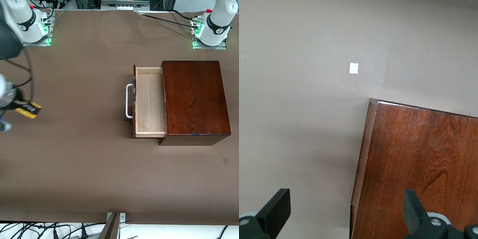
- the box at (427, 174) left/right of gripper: Right
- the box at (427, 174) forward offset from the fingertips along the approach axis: 0.212 m
